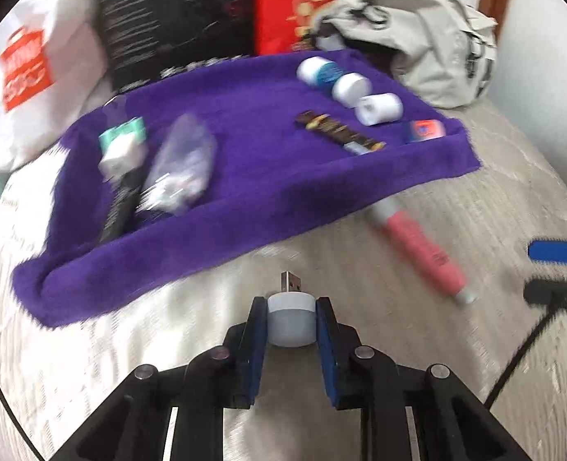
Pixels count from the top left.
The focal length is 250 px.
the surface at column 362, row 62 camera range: 250 millimetres.
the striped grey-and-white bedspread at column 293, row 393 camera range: 102 millimetres.
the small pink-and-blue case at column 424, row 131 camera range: 177 millimetres.
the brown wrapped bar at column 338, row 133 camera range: 191 millimetres.
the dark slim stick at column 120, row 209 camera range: 141 millimetres.
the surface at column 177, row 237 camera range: 115 millimetres.
